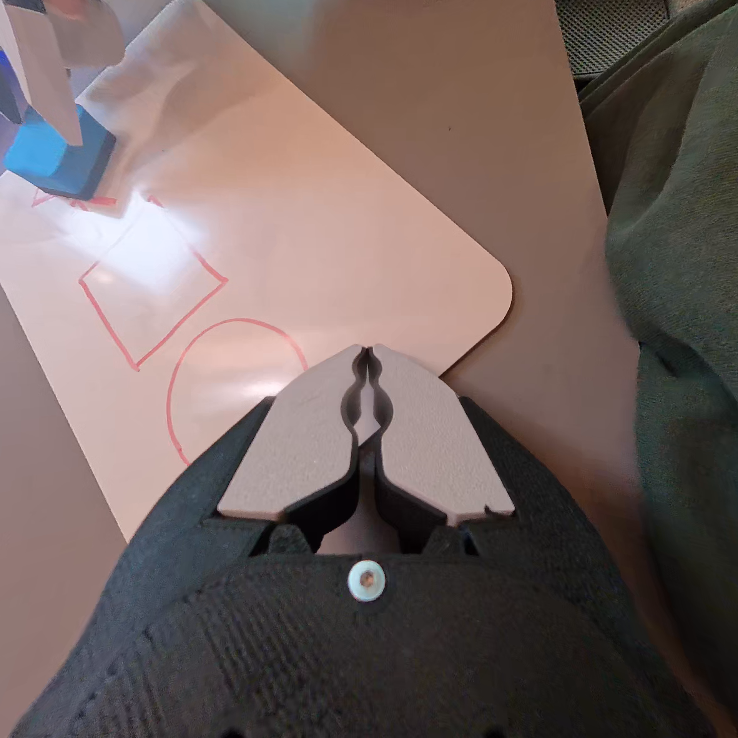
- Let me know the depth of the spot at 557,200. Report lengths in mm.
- ~143 mm.
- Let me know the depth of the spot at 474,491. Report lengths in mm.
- ~68 mm.
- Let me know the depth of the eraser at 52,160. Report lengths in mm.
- ~188 mm.
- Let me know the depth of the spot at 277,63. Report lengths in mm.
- ~191 mm.
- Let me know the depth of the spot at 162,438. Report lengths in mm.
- ~168 mm.
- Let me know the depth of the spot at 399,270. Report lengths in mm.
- ~153 mm.
